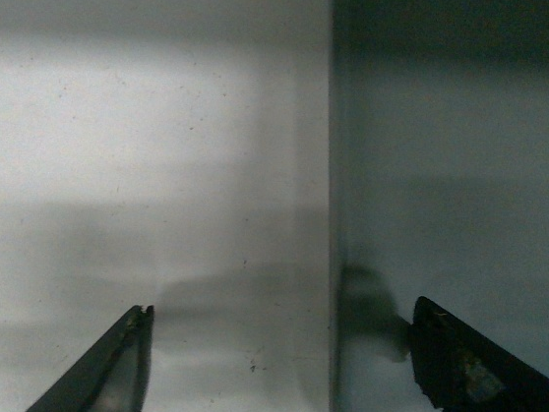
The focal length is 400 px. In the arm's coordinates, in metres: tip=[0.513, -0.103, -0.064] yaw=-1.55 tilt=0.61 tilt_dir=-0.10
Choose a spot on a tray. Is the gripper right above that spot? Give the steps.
Tray: pixel (440, 180)
Going straight down, the gripper lands at: (277, 314)
Gap right in the picture: about 0.048 m
Gap up in the picture: about 0.035 m
Picture right, in the arm's axes = (cos(yaw), sin(yaw)) = (cos(-1.55), sin(-1.55)) = (0.021, -1.000)
Picture up, in the arm's axes = (-sin(yaw), cos(yaw)) = (1.000, 0.021)
Move = gap right * picture right + gap up * picture up = 0.048 * (0.021, -1.000) + 0.035 * (1.000, 0.021) = (0.036, -0.047) m
Goal = tip + move = (0.513, -0.103) + (0.036, -0.047) = (0.549, -0.150) m
Length of the move = sqrt(0.036^2 + (-0.047)^2) = 0.059 m
Lined up (within 0.02 m)? 0.059 >= 0.02, so no
